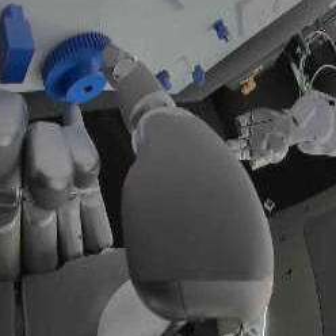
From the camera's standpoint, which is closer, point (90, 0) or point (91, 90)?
point (90, 0)

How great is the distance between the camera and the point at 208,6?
0.148 m

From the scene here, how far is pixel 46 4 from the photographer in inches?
2.44

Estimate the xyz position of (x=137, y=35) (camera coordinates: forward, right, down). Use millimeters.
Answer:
(136, -22, -89)

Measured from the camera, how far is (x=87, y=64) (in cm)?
10.5

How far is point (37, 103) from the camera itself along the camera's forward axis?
0.147 m

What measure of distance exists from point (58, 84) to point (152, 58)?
11.2 cm

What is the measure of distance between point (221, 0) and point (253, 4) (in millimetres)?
59

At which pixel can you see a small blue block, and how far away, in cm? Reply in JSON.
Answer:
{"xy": [14, 42], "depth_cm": 4.7}

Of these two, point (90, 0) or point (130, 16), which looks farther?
point (130, 16)

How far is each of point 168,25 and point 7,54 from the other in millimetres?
136

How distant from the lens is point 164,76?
9.03 inches

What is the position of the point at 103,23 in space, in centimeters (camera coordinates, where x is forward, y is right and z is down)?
(10.1, -3.9, -7.7)

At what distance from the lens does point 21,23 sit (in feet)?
0.164

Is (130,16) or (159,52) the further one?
(159,52)

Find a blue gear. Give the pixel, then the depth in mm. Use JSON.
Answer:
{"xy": [75, 69], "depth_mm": 103}

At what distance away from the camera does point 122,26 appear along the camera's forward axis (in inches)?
4.52

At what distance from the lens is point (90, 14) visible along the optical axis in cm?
8.7

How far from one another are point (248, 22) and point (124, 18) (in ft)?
0.662
